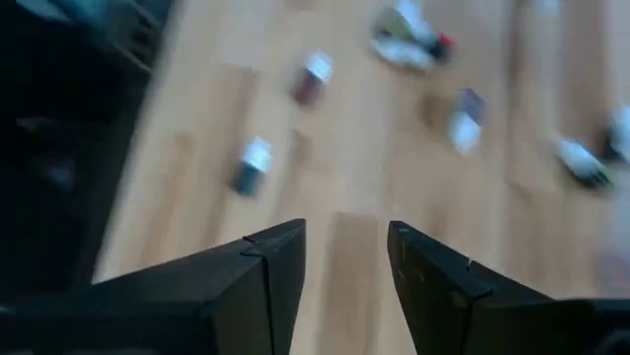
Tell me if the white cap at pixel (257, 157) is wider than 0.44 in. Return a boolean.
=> True
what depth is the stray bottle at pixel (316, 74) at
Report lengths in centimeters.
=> 26.9 cm
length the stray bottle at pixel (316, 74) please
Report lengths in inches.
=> 1.9 in
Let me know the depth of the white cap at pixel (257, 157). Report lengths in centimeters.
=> 26.9 cm
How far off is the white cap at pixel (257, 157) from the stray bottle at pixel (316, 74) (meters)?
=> 0.085 m
